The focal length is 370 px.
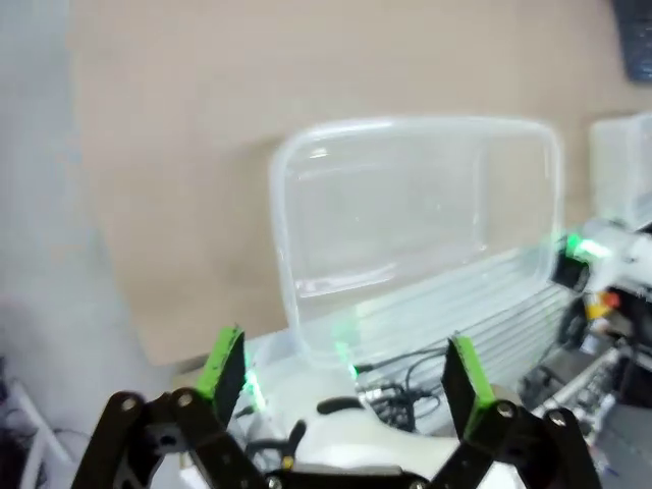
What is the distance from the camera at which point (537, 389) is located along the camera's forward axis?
88.8 cm

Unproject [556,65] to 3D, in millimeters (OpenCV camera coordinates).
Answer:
(363, -290, 450)

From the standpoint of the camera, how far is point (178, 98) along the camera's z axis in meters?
0.303

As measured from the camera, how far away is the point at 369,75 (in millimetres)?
359

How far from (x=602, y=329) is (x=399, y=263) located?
0.902m

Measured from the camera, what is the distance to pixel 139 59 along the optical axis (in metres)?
0.279

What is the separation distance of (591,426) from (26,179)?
2142 mm

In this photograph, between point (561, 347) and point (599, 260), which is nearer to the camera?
point (599, 260)

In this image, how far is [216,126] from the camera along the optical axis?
0.323 metres

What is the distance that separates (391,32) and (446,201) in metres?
0.211

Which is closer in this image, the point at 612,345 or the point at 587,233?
the point at 587,233

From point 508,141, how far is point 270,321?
38.8cm

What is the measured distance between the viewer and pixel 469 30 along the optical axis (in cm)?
38.3

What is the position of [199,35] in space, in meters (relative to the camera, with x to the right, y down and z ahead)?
(-0.119, -0.201, 0.292)

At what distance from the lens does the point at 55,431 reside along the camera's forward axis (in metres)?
1.183

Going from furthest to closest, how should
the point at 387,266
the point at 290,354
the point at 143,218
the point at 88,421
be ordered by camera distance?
the point at 88,421
the point at 290,354
the point at 387,266
the point at 143,218

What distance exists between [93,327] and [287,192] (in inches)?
46.83

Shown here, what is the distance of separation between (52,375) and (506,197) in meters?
1.609

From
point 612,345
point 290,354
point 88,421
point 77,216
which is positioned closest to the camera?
point 290,354

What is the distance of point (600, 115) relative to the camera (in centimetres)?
52.1

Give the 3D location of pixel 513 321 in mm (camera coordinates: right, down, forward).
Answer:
(442, 168, 782)

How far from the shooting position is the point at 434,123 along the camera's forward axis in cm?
40.0

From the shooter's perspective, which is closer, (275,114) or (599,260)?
(275,114)
